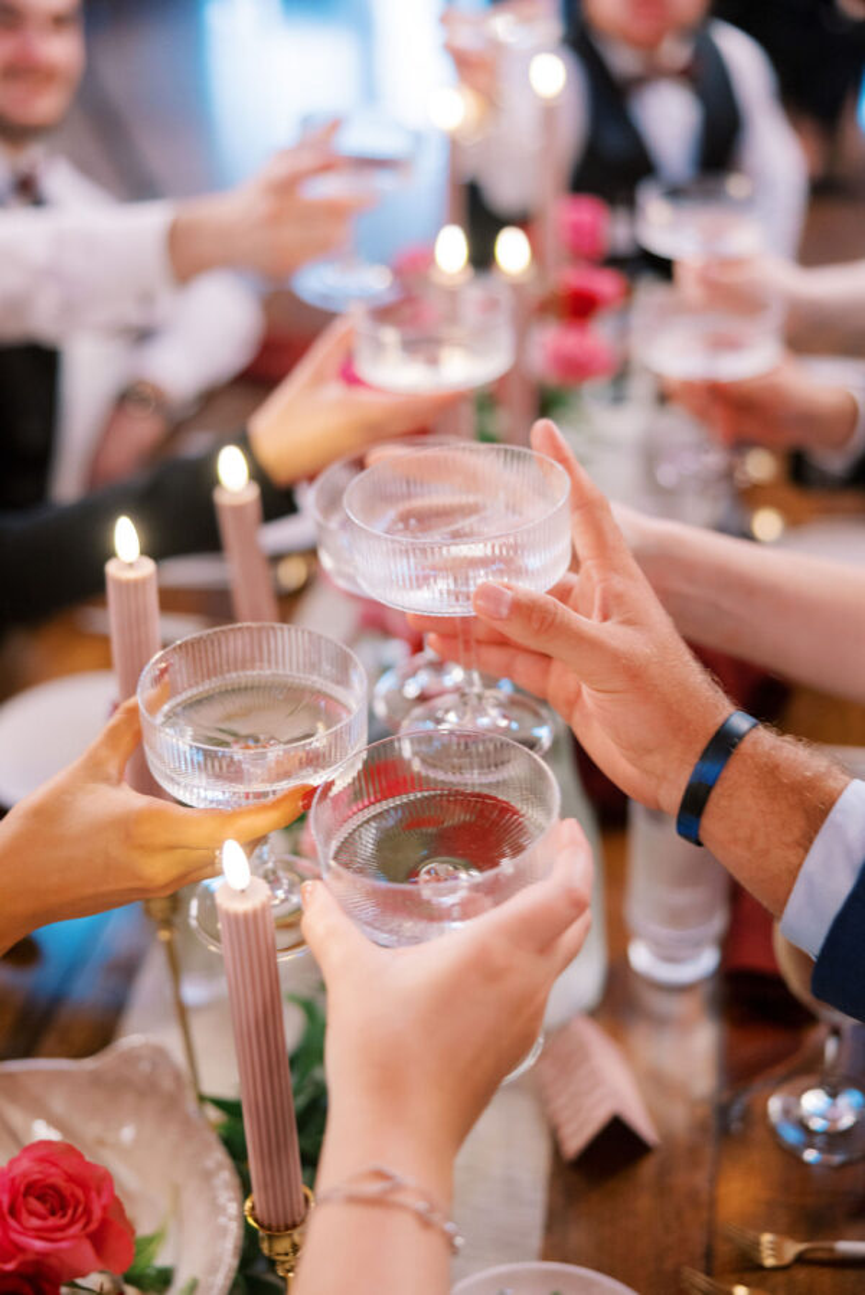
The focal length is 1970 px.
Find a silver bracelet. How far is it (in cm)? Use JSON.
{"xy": [394, 1196], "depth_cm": 77.1}
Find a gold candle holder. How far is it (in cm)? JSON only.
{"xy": [169, 945], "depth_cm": 103.5}
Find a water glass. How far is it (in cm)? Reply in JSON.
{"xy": [672, 902], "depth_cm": 114.3}
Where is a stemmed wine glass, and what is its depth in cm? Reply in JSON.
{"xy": [434, 833], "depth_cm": 91.3}
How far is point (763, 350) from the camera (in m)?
1.541
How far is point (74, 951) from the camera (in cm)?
120.2
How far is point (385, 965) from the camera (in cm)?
80.6
